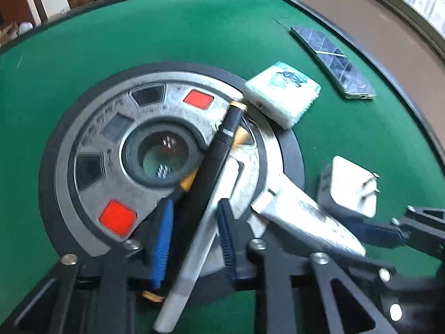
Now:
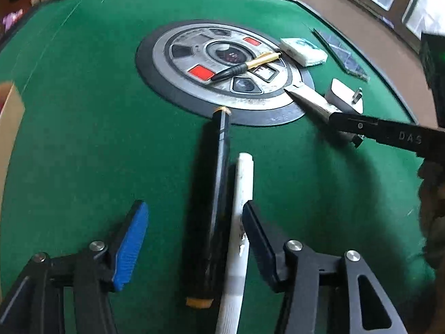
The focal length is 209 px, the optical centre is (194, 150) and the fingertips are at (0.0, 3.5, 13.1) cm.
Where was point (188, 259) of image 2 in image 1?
out of view
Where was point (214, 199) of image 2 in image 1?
out of view
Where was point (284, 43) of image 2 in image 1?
[252, 93]
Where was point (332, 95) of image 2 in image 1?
[330, 202]
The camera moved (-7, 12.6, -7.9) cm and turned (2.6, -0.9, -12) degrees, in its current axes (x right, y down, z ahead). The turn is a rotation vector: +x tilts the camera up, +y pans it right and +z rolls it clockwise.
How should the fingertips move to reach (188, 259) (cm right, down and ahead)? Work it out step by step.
Same point in image 1: out of view, so can't triangulate
Depth by eye ~ 11.8 cm
Right of the camera ~ -0.4 cm
Down from the camera ~ 6.8 cm
Offset = (right, down, depth) - fingertips = (-0.4, 6.8, 11.8) - (0.0, 3.5, 13.1) = (-0.4, 3.3, -1.3) cm
Between the fingers? no
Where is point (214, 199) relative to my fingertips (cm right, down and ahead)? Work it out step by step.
Same point in image 1: out of view, so can't triangulate
Depth by eye ~ 13.2 cm
Right of the camera = (x - centre x) * depth / focal length = (214 - 194) * 13.2 / 209 = 1.3 cm
Down from the camera = (y - centre y) * depth / focal length = (199 - 150) * 13.2 / 209 = 3.1 cm
Offset = (right, down, depth) - fingertips = (1.3, 3.1, 13.2) - (0.0, 3.5, 13.1) = (1.3, -0.4, 0.1) cm
Between the fingers? yes
